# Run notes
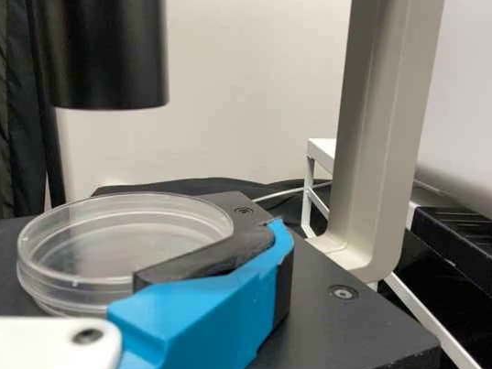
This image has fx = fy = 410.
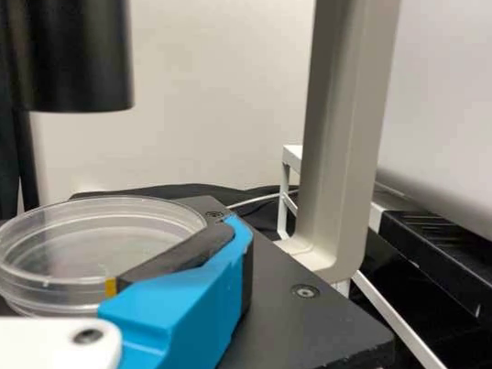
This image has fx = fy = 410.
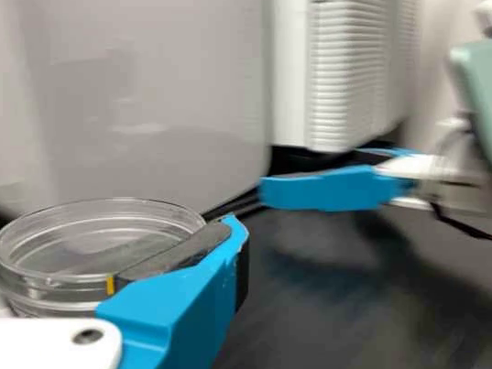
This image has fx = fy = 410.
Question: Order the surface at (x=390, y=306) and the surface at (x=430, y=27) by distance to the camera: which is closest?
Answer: surface at (x=390, y=306)

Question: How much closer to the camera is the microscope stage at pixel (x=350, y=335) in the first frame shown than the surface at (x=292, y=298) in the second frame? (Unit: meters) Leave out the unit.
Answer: 0.026

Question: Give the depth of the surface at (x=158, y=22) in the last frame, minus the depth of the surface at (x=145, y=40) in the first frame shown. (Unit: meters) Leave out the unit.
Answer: 0.151

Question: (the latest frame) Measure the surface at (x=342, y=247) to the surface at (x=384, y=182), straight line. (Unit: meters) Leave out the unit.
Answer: 0.057

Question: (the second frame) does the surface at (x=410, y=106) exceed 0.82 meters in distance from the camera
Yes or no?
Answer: No

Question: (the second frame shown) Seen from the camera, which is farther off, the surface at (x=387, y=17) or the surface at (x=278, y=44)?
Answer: surface at (x=278, y=44)

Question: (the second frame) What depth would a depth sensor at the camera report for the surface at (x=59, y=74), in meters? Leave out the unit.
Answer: 0.130

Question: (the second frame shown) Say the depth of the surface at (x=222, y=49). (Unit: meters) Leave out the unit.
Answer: 0.960

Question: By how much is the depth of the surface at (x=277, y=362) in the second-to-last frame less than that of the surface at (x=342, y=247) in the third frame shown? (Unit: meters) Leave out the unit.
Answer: 0.171

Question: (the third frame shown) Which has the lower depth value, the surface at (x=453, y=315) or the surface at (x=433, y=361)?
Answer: surface at (x=433, y=361)

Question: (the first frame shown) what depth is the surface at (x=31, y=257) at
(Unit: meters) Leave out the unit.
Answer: 0.154

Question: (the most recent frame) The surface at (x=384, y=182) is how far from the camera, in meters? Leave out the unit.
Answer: 0.286

